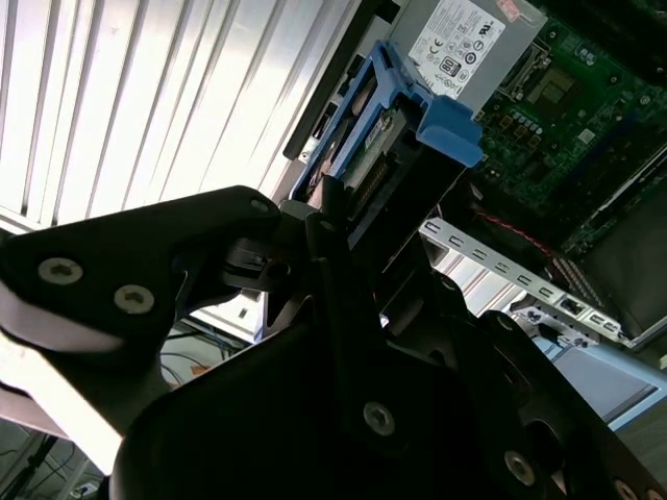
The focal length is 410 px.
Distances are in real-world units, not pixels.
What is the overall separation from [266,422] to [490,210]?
1.008 feet

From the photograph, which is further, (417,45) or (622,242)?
(622,242)

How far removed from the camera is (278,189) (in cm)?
48.6

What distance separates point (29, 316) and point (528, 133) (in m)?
0.445

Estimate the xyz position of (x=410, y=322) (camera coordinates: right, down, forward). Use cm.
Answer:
(2.2, 2.1, 11.7)

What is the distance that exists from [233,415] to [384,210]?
7.9cm

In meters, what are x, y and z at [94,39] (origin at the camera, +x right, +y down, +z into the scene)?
(-0.243, -0.213, 0.416)

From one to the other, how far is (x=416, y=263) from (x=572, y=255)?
1.422 ft

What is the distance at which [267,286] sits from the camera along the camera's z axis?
11.2cm

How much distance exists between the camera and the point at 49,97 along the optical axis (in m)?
0.452

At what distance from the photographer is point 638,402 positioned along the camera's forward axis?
59.4 cm

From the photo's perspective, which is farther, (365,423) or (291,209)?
(291,209)

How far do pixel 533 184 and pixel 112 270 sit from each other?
453 millimetres

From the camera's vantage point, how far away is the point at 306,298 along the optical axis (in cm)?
9.3

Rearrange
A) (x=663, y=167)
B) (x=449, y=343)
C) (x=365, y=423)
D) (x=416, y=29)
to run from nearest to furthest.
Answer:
(x=365, y=423)
(x=449, y=343)
(x=416, y=29)
(x=663, y=167)

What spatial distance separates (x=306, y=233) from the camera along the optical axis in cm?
11.2

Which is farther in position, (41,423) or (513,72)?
(513,72)

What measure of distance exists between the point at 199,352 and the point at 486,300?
1.343 meters

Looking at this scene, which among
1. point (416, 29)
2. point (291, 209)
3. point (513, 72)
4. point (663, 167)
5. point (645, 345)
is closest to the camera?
point (291, 209)

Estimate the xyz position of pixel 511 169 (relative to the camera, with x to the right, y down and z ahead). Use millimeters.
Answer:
(189, -83, 434)

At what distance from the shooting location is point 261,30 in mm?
400

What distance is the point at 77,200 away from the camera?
522mm

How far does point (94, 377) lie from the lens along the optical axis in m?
0.066
